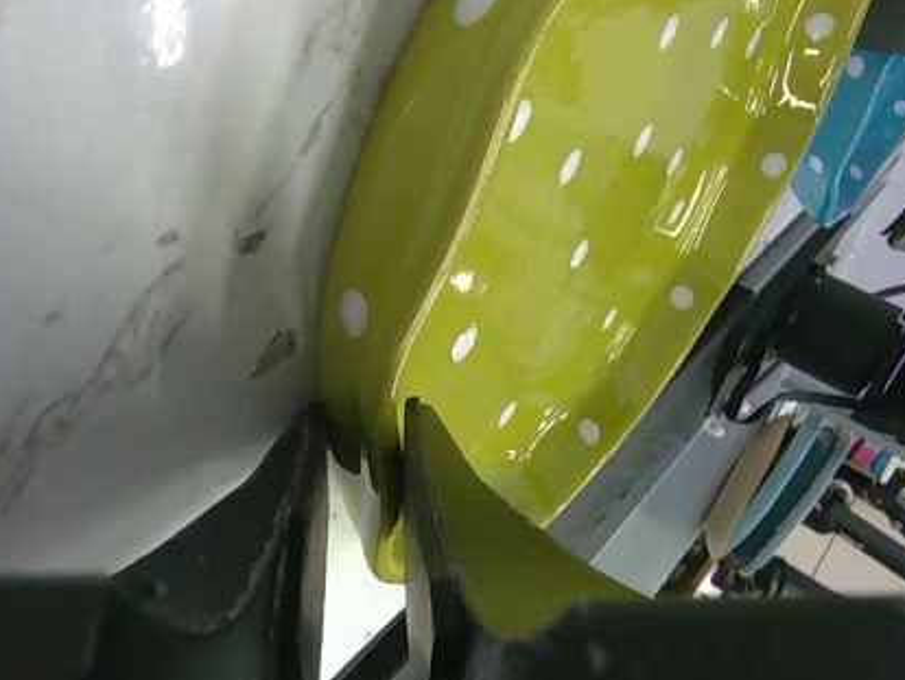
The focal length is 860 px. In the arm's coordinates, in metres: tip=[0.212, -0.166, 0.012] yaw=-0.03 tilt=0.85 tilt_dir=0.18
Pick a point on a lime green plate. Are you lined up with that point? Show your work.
Lime green plate: at (630, 47)
Spot straight below the gripper: (327, 396)
Gap right in the image ≈ 0.074 m
Gap up in the image ≈ 0.044 m
Image right, in the arm's axes = (cos(yaw), sin(yaw)) = (cos(-0.03), sin(-0.03)) = (1.000, -0.030)
Image up, in the arm's axes = (-sin(yaw), cos(yaw)) = (0.030, 1.000)
Move = gap right × image right + gap up × image up = 0.074 × (1.000, -0.030) + 0.044 × (0.030, 1.000) = (0.075, 0.042) m
New position = tip + move = (0.212, -0.166) + (0.075, 0.042) = (0.287, -0.124) m
Length of the move = √(0.075² + 0.042²) = 0.086 m
Lined up (within 0.02 m)? 0.086 ≥ 0.02, so no
